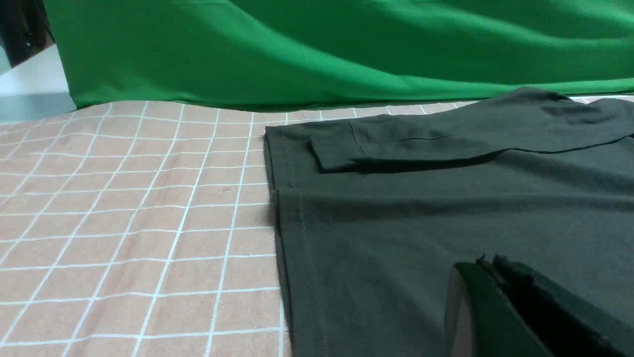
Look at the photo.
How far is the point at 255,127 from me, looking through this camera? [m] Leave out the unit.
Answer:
0.595
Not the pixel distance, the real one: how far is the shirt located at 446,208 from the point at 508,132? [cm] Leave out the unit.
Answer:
19.4
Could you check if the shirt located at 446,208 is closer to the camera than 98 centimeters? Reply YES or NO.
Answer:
YES
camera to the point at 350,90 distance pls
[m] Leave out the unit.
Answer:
0.633
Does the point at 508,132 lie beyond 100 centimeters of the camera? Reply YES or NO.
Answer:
NO
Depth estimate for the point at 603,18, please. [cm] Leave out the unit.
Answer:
62.0
